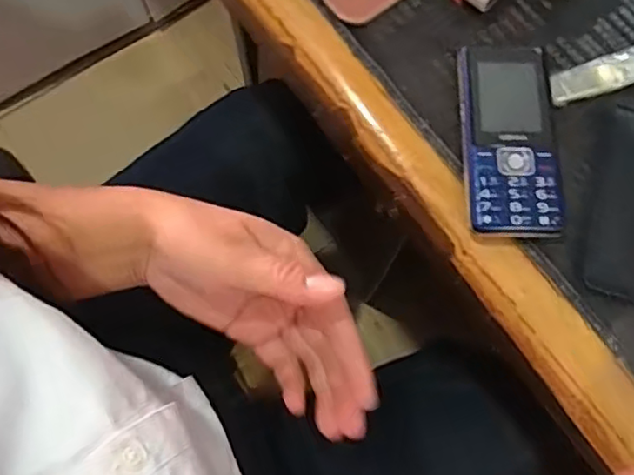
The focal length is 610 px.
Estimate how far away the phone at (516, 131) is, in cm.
39.2
